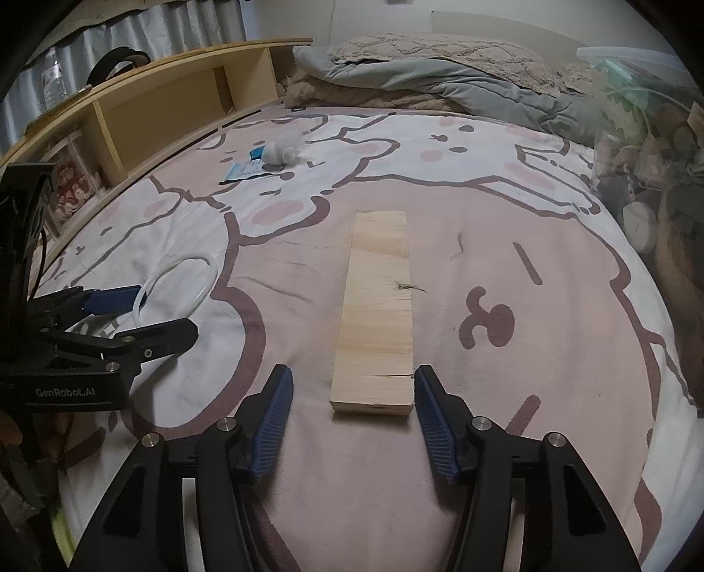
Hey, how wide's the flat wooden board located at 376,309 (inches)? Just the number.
1.2
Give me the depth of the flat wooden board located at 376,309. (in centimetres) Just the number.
12.0
